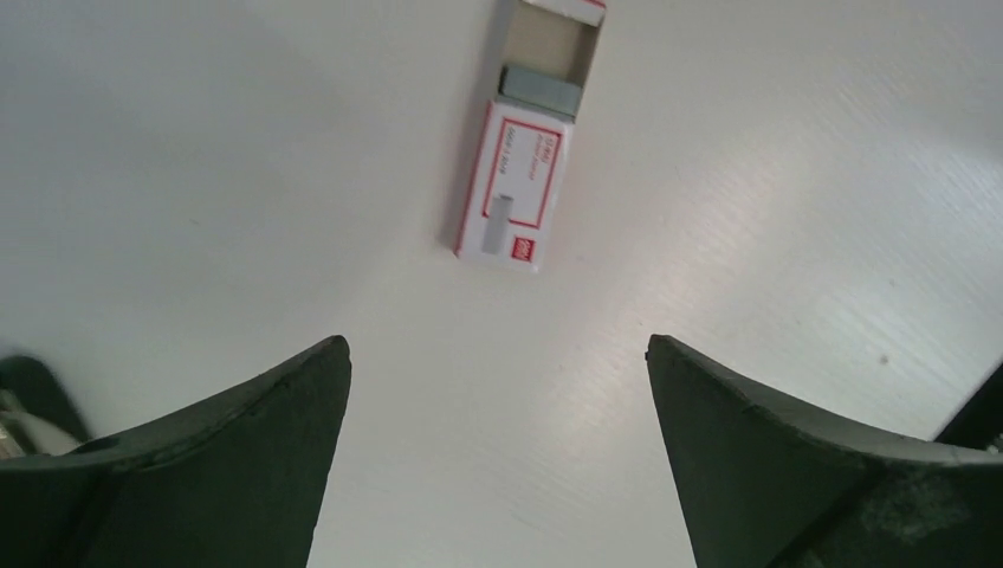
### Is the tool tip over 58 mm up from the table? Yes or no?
Yes.

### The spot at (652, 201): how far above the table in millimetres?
It's 0 mm up.

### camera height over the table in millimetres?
It's 235 mm up.

